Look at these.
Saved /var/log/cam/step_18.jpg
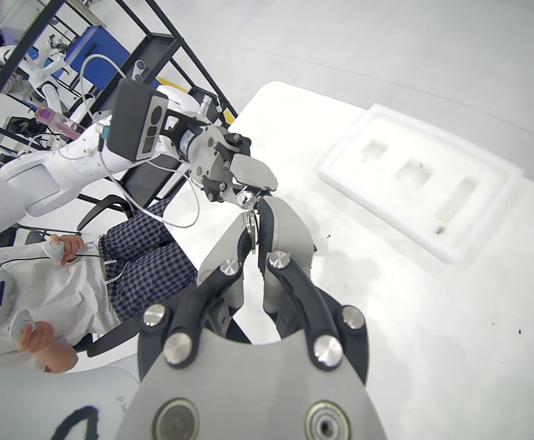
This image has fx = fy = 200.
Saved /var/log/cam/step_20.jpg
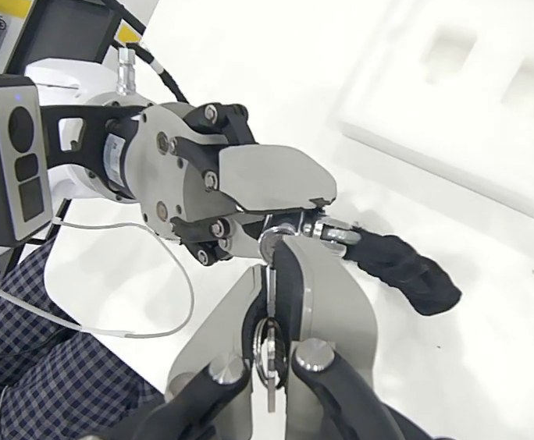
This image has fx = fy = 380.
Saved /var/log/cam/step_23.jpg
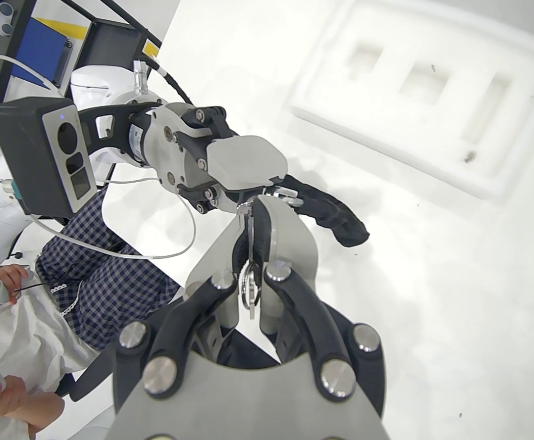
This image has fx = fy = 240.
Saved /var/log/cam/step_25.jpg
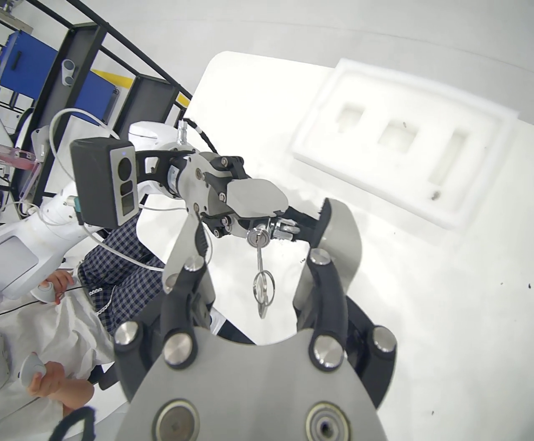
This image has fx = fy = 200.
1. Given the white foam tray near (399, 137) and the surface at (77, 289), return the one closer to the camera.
white foam tray near (399, 137)
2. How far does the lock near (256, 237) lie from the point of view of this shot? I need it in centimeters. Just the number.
18.2
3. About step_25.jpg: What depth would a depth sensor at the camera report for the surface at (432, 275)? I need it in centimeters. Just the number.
32.0
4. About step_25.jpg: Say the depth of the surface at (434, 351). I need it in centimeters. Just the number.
30.5
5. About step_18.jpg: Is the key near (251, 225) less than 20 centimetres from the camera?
Yes
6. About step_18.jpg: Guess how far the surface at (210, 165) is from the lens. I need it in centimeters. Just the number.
24.4
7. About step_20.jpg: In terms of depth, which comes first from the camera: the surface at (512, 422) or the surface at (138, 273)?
surface at (512, 422)
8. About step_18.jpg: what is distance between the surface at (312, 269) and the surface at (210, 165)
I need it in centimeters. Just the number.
32.0
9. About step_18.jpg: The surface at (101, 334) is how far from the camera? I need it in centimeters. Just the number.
67.5
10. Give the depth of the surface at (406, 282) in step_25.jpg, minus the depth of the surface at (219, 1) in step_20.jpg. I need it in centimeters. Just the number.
-21.4
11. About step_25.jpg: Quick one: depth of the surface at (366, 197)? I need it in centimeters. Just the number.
37.0
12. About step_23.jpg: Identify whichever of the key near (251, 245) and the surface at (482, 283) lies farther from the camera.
surface at (482, 283)
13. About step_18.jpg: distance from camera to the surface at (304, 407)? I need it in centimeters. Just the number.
4.7
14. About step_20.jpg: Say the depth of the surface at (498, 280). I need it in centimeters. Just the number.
34.7
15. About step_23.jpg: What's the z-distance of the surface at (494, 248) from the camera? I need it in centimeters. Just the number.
31.6
